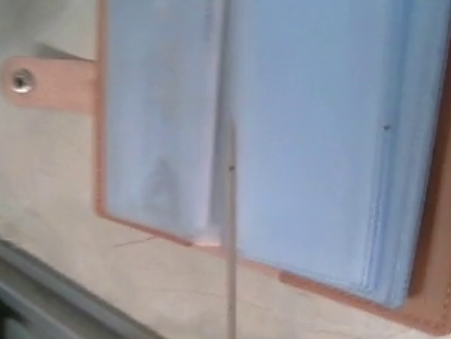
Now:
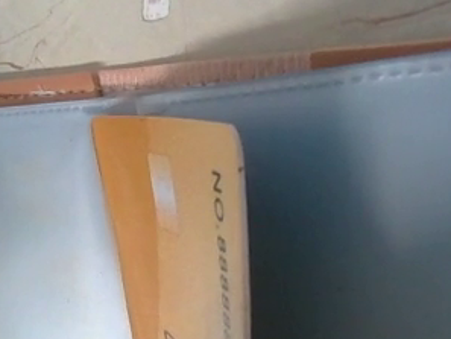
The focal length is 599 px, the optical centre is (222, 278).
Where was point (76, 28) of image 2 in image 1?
out of view
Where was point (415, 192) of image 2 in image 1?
out of view
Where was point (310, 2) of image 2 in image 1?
out of view
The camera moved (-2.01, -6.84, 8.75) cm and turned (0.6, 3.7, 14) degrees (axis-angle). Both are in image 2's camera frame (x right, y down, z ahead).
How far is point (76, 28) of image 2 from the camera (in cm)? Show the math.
In image 1: out of view, so can't triangulate
Estimated depth ≈ 10.4 cm
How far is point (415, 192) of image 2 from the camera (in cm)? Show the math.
In image 1: out of view, so can't triangulate
Estimated depth ≈ 6.7 cm
